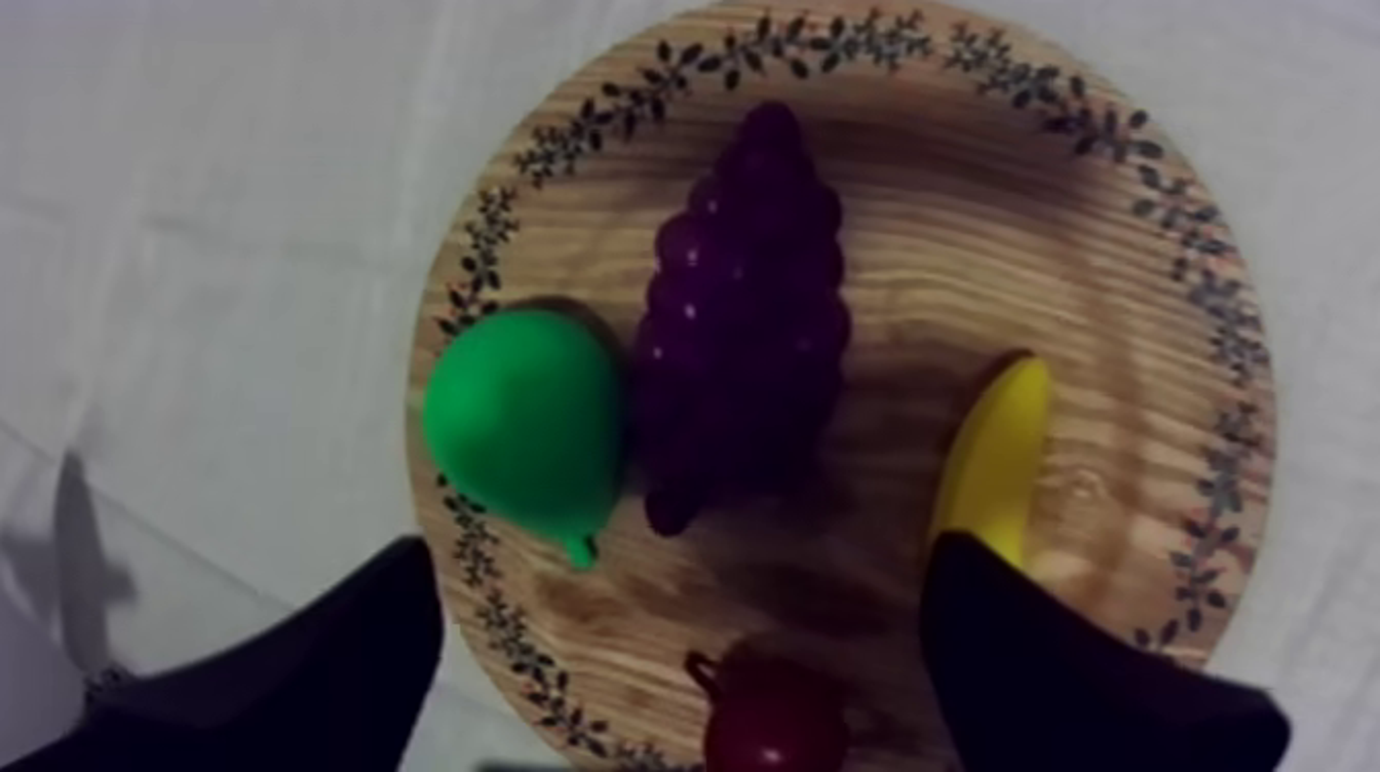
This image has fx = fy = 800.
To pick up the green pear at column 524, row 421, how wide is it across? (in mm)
70
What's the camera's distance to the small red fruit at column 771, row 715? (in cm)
23.0
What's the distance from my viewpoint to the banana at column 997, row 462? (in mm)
219
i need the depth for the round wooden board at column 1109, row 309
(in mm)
229
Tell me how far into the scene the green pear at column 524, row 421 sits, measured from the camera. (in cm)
23.0
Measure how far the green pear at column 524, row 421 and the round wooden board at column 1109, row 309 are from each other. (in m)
0.183
